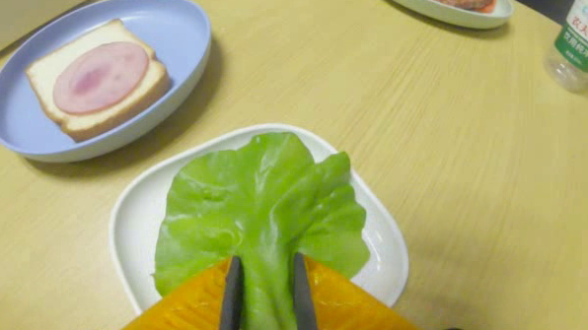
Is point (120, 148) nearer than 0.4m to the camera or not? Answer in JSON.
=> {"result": true}
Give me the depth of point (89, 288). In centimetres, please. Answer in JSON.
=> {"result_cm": 15.1}
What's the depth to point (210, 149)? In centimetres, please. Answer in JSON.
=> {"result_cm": 19.7}
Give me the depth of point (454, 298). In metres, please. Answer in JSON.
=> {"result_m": 0.157}
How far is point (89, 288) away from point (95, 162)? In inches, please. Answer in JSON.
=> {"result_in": 3.9}
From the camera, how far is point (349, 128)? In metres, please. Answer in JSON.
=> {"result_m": 0.220}
